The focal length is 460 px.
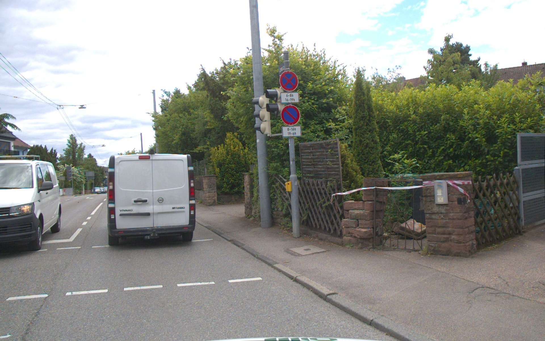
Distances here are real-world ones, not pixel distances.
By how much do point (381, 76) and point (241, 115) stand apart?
11.2m

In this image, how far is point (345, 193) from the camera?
333 inches

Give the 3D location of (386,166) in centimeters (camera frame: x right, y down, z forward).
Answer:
(279, -2, 1168)

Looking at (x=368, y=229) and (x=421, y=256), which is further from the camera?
(x=368, y=229)

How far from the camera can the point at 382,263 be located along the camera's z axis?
681cm

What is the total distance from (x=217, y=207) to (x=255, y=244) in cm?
965

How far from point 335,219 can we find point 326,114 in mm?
4479

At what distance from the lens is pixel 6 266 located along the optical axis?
8022mm

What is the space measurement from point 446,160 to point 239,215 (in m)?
6.74

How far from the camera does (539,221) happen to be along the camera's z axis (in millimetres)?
8811

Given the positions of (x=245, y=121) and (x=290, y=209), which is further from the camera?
(x=245, y=121)

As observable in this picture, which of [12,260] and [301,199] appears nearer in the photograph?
[12,260]

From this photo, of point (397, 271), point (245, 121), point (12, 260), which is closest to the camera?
point (397, 271)

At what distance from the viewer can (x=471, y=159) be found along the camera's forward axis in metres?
10.7

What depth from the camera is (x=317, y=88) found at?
39.6 ft

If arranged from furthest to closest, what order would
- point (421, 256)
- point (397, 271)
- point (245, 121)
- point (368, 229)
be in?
point (245, 121), point (368, 229), point (421, 256), point (397, 271)

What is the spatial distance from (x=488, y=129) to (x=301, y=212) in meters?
4.48

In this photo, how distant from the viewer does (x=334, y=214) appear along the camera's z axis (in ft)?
28.8

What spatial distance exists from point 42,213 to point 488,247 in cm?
876

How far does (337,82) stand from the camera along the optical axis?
44.4 ft

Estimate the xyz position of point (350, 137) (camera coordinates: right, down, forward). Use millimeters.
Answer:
(1948, -769, 12100)

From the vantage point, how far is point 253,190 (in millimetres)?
13772

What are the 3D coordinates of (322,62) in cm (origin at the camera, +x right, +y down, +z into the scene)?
(133, -295, 1354)
